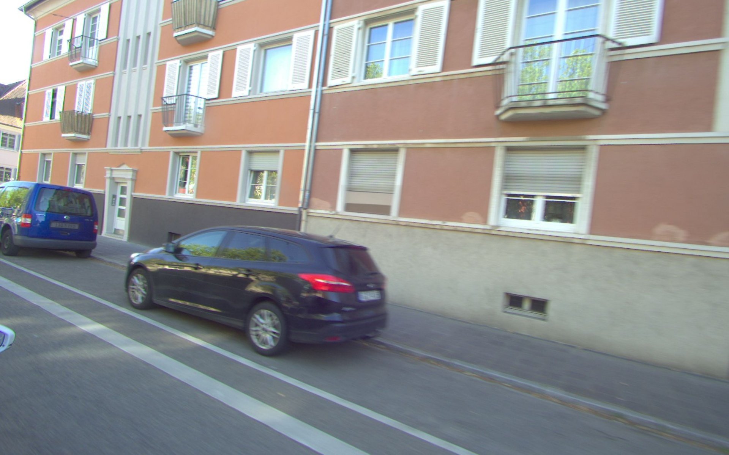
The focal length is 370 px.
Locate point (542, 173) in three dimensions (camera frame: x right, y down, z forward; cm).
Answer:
(335, -118, 714)

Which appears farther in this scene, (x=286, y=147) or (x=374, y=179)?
(x=286, y=147)

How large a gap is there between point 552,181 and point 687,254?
2315mm

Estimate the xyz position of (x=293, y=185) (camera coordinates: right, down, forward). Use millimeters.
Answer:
(-1967, -1355, 10158)

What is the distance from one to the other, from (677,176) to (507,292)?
322 centimetres

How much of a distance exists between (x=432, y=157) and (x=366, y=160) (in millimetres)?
1786

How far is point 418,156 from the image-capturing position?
8.32 m

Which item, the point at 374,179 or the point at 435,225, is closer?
the point at 435,225

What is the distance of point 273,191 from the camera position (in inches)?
443

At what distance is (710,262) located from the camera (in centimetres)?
571

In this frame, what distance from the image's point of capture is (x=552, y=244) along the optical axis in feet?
22.4

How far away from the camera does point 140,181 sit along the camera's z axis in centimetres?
1420

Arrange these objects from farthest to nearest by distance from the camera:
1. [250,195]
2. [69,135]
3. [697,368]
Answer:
1. [69,135]
2. [250,195]
3. [697,368]

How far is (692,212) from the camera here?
5.87 meters

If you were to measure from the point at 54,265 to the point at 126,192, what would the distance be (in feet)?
21.1

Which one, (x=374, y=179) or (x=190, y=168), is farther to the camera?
(x=190, y=168)

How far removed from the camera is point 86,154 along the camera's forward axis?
16.6 metres

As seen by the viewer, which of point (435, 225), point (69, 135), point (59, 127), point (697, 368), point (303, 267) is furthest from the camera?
point (59, 127)

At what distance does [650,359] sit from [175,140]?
14.3m

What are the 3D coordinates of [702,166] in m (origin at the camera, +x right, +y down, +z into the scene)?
(5.24, -1.07, 5.84)

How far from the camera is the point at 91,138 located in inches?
644

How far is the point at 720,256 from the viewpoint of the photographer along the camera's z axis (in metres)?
5.61

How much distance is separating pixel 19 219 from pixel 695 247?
13523 millimetres
